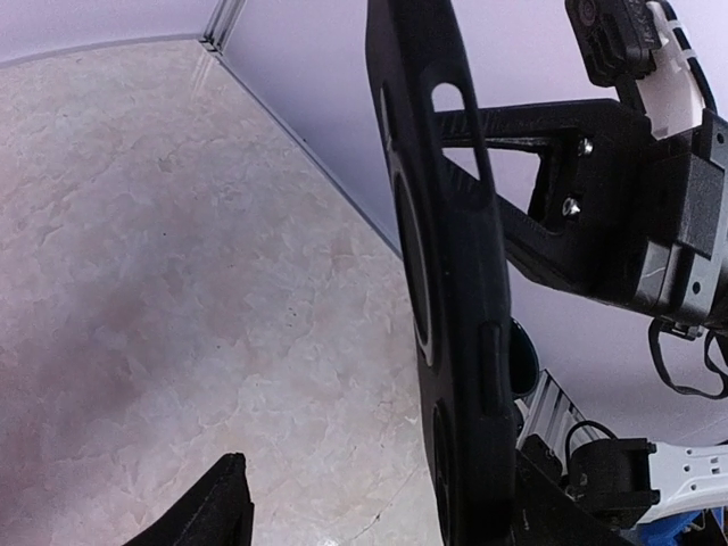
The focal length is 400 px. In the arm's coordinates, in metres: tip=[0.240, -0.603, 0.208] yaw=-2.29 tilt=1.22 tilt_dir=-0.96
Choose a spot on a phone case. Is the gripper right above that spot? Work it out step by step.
Phone case: pixel (455, 284)
Spot straight below the gripper: (370, 472)
Gap right in the image ≈ -0.017 m (measured in the arm's xy plane; from this camera angle, the point appears right of the landing spot)
Gap up in the image ≈ 0.018 m
Image right, in the arm's axes = (cos(yaw), sin(yaw)) = (cos(-2.29), sin(-2.29)) = (-0.659, -0.752)
Image up, in the arm's axes = (-sin(yaw), cos(yaw)) = (0.752, -0.659)
Move = gap right × image right + gap up × image up = -0.017 × (-0.659, -0.752) + 0.018 × (0.752, -0.659) = (0.025, 0.001) m
Target = tip + move = (0.240, -0.603) + (0.025, 0.001) = (0.265, -0.602) m
Distance to move = √(0.025² + 0.001²) = 0.025 m
Lined up (within 0.02 m)? 0.025 ≥ 0.02, so no
